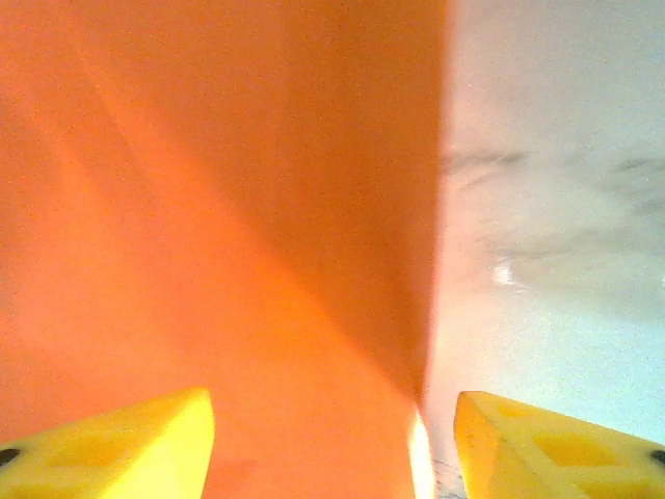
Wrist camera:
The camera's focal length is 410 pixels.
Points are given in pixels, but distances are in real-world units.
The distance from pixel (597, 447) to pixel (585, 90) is 6.8 centimetres.
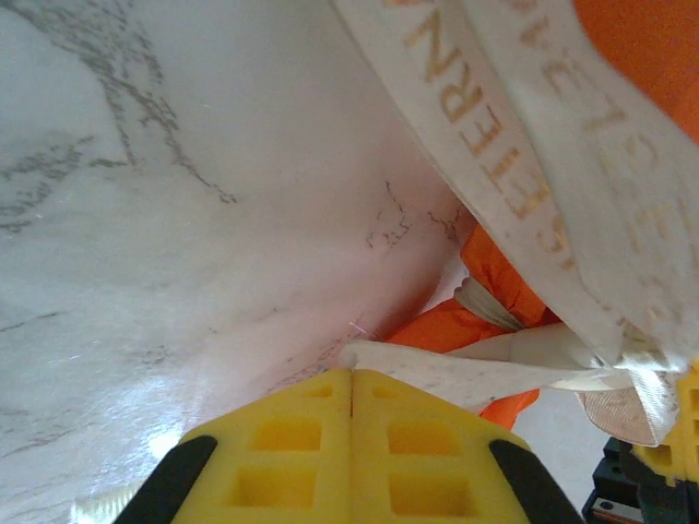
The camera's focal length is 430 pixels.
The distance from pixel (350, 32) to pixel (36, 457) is 11.4 centimetres.
